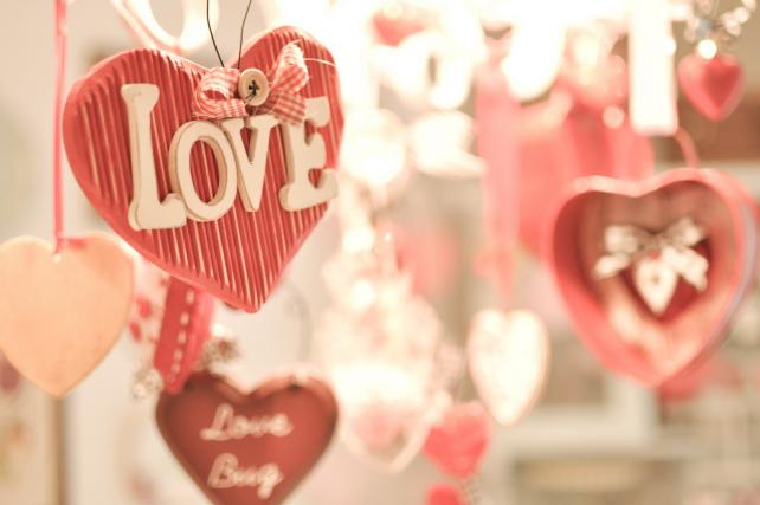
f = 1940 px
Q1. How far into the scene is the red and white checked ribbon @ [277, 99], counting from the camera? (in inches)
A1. It's roughly 27.7 in from the lens.

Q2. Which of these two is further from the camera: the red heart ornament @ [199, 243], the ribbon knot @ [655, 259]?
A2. Probably the ribbon knot.

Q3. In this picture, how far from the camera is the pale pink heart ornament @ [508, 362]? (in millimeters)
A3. The pale pink heart ornament @ [508, 362] sits about 967 mm away.

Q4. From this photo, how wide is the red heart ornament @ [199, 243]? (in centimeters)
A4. Maybe 9.8 cm.

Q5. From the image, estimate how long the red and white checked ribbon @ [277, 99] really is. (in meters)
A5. I make the red and white checked ribbon @ [277, 99] about 0.042 m.

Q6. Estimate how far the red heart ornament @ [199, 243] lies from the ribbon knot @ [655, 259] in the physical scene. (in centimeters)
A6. About 27.5 cm, straight-line.

